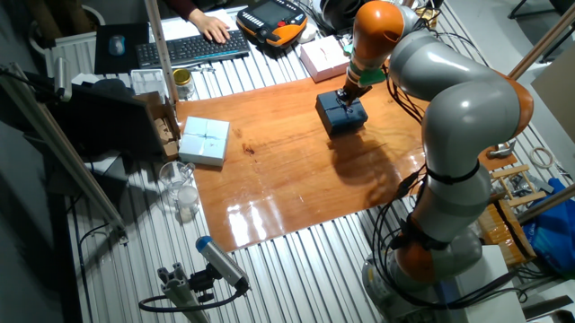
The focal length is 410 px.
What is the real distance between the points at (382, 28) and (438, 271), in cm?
60.0
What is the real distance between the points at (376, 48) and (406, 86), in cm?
19.0
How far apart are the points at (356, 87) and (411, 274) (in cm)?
58.8
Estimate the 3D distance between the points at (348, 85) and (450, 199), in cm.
55.7
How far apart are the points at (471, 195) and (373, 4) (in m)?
0.520
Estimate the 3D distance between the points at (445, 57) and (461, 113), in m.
0.183
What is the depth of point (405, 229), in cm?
97.8
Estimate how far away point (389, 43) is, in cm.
104.1
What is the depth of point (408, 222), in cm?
97.7
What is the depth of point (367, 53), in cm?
109.2
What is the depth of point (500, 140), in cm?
77.6
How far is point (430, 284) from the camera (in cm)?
98.3
